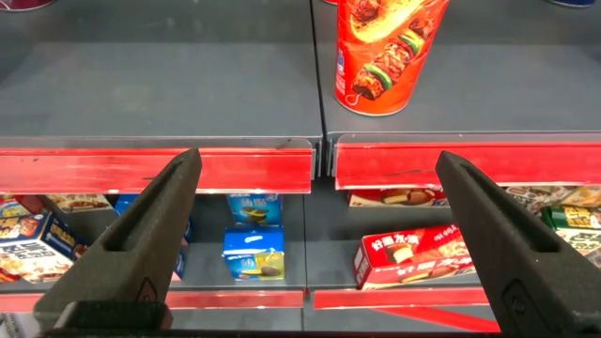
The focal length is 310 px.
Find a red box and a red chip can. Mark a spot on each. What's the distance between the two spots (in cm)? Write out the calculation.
Red box: at (408, 256), depth ≈ 49.2 cm
Red chip can: at (387, 27), depth ≈ 20.0 cm
Offset in the image plane ≈ 26.2 cm
Depth offset = 49.2 - 20.0 = 29.2 cm
Straight-line distance = √(offset in the image plane² + depth offset²) = √(26.2² + 29.2²) = 39.2 cm
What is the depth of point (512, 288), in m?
0.081
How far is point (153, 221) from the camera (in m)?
0.085
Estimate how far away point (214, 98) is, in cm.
27.5
